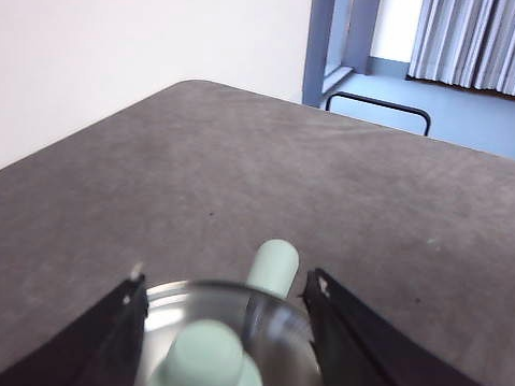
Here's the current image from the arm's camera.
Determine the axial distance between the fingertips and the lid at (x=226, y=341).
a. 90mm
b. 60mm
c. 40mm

b. 60mm

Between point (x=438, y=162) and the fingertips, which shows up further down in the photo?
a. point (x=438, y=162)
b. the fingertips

b. the fingertips

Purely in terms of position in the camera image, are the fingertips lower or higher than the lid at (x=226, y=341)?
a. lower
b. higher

b. higher

